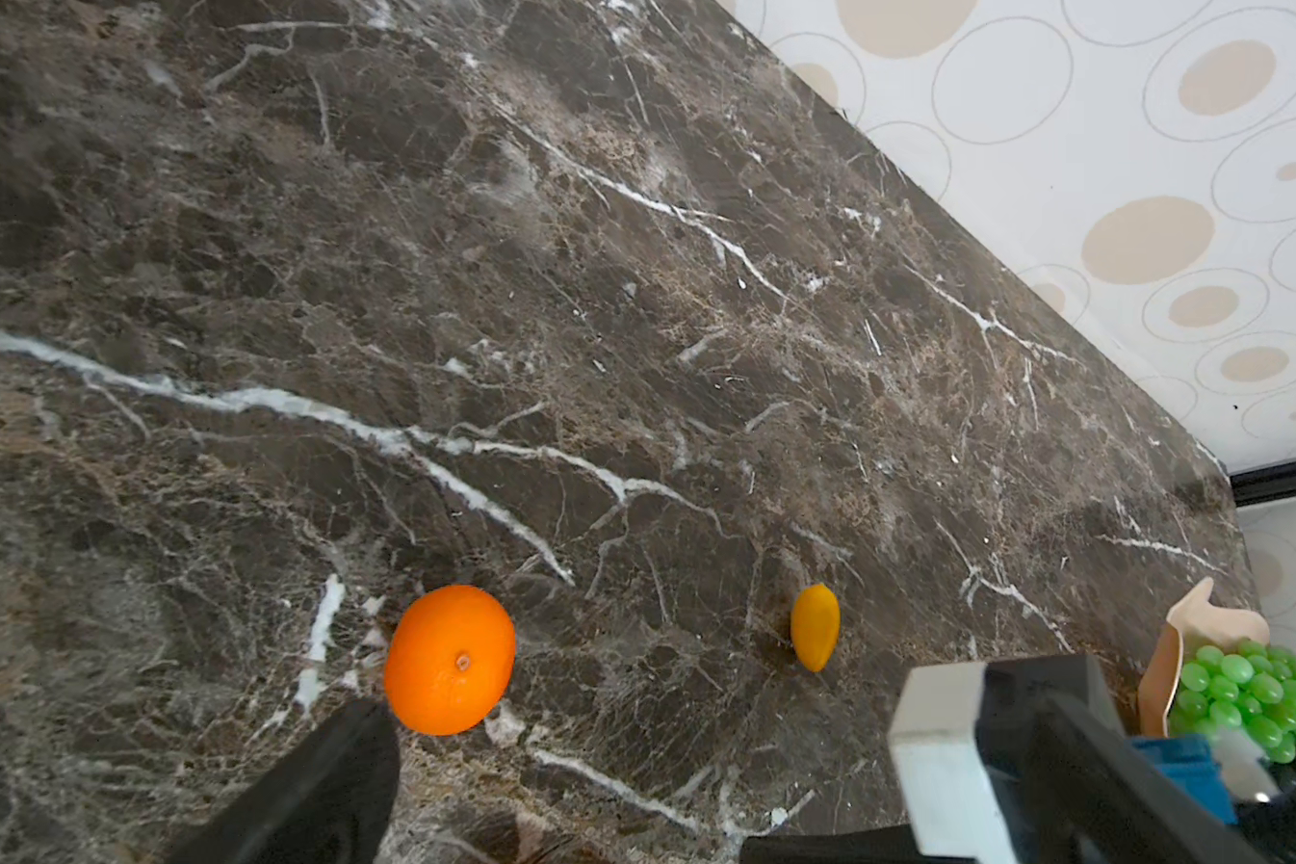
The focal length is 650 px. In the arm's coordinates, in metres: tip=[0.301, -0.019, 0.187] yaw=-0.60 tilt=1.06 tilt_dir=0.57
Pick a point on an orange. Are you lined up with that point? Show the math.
Orange: at (455, 637)
Going straight down, the gripper lands at: (416, 732)
Error right in the picture ≈ 0.006 m
Error up in the picture ≈ 0.027 m
Picture right, in the arm's axes = (cos(yaw), sin(yaw)) = (cos(-0.60), sin(-0.60)) = (0.825, -0.565)
Picture up, in the arm's axes = (-sin(yaw), cos(yaw)) = (0.565, 0.825)
Move = error right × picture right + error up × picture up = 0.006 × (0.825, -0.565) + 0.027 × (0.565, 0.825) = (0.020, 0.019) m
Goal = tip + move = (0.301, -0.019) + (0.020, 0.019) = (0.321, 0.000) m
Distance to move = √(0.020² + 0.019²) = 0.028 m
Lined up (within 0.02 m)? 0.028 ≥ 0.02, so no
